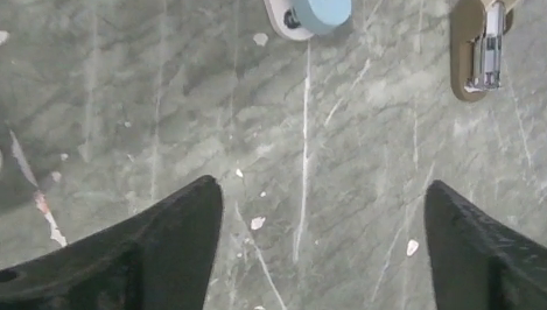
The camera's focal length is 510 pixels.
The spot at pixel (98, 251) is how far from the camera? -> ~94 mm
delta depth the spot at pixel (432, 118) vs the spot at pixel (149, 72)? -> ~68 mm
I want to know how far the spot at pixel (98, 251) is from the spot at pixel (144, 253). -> ~8 mm
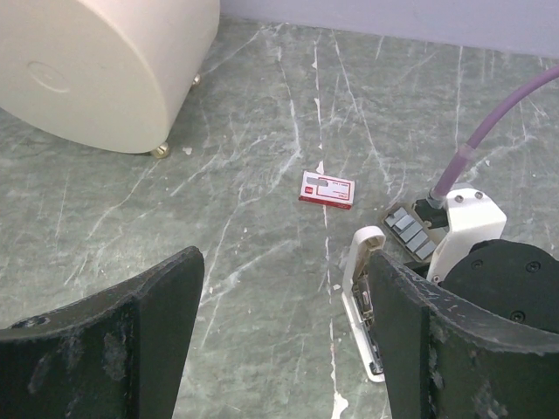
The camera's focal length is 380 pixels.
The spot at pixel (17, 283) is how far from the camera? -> ~410 mm
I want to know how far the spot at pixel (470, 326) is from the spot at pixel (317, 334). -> ~365 mm
